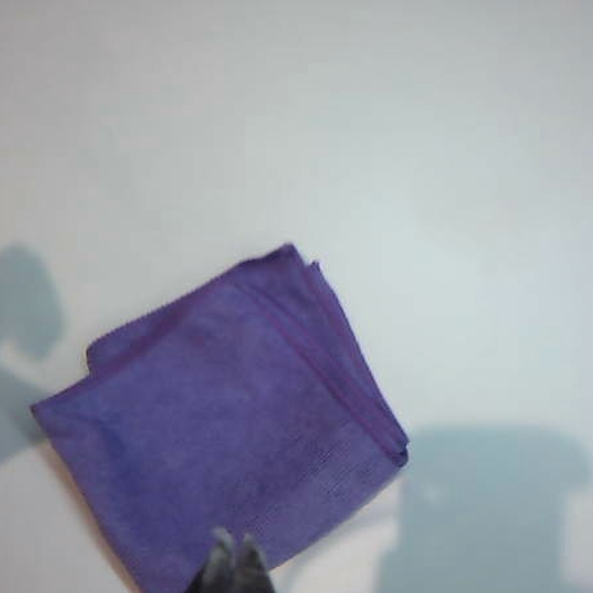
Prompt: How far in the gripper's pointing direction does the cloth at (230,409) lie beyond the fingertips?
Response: 7.4 in.

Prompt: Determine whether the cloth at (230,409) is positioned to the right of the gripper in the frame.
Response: No.

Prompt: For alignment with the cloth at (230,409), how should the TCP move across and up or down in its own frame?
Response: 1.2 in to the left; 5.3 in down.

